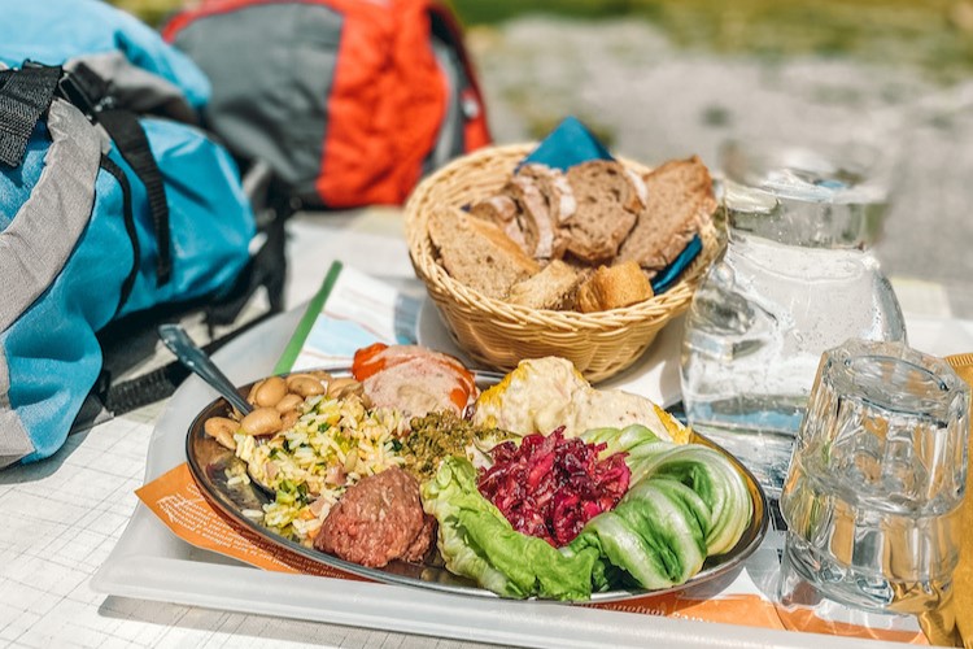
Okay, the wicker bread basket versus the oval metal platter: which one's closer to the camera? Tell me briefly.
Closer: the oval metal platter
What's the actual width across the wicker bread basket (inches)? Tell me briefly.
The wicker bread basket: about 6.4 in.
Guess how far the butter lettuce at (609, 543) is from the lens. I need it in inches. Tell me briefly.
Roughly 24.7 in.
